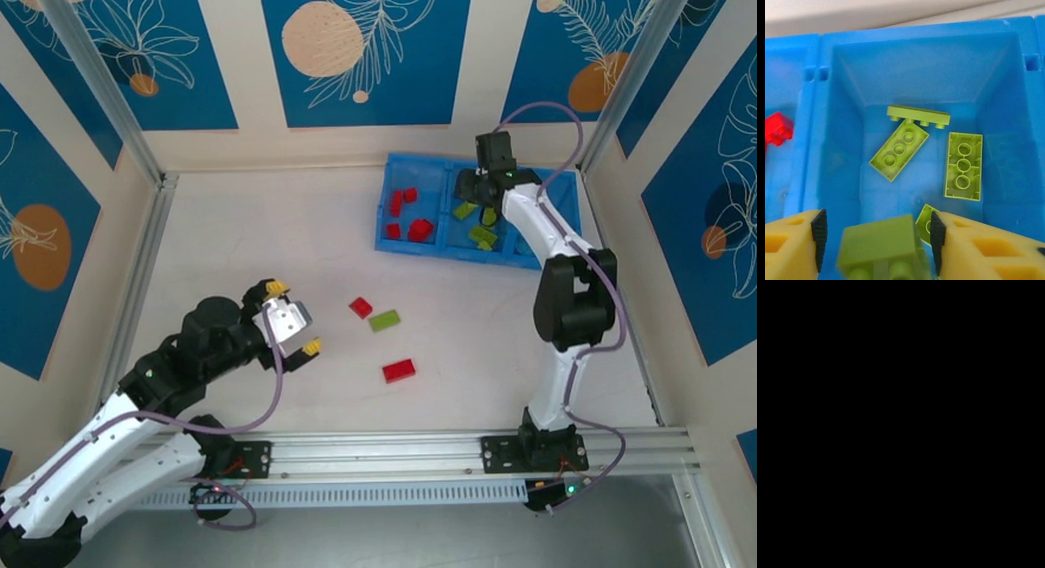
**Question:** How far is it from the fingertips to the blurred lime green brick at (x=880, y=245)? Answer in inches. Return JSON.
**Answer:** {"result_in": 0.4}

